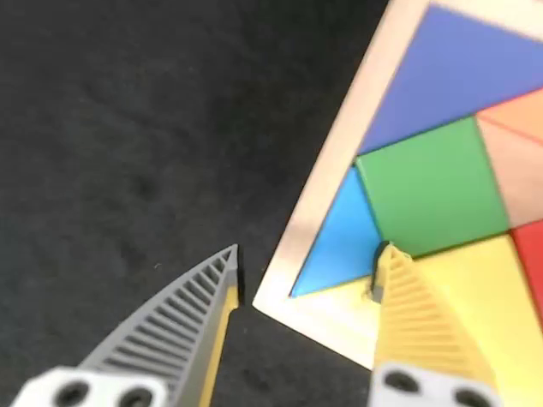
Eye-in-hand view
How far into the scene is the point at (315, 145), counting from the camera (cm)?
13.2 centimetres.
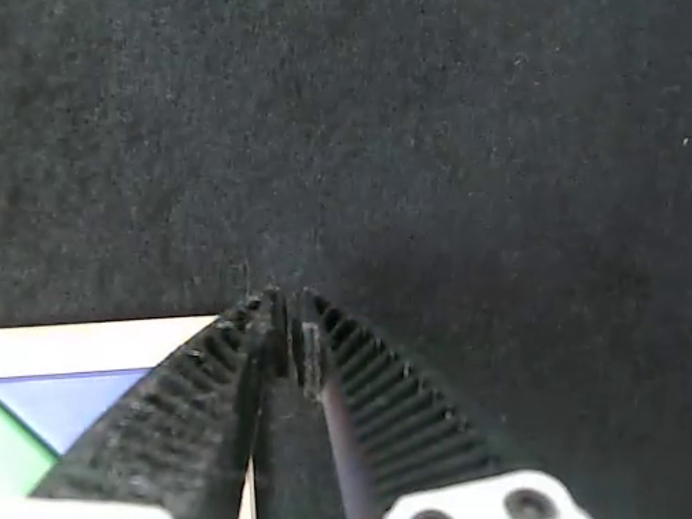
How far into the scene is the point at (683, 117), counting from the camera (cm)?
16.3 centimetres.
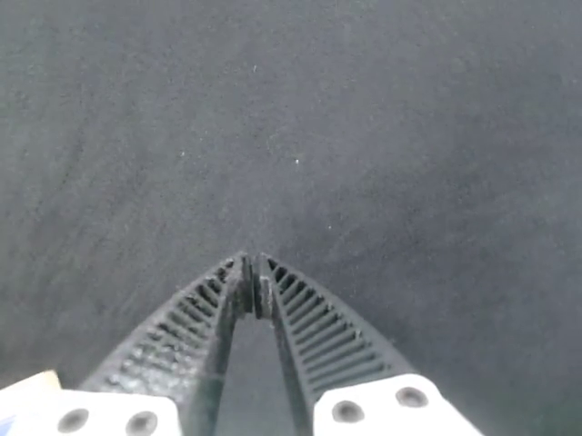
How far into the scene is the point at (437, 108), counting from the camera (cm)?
17.8 centimetres.
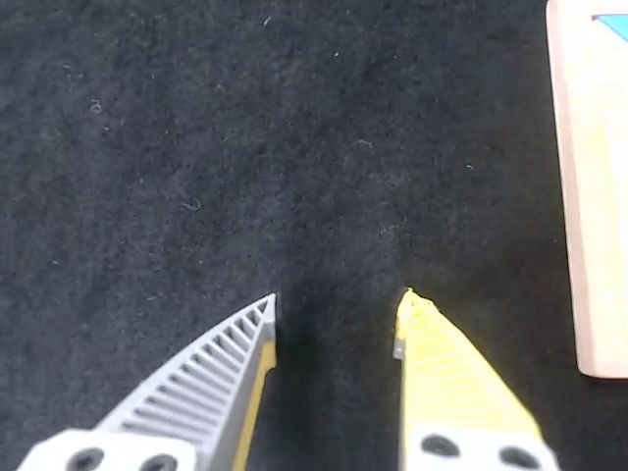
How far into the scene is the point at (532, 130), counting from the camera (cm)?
14.3 centimetres.
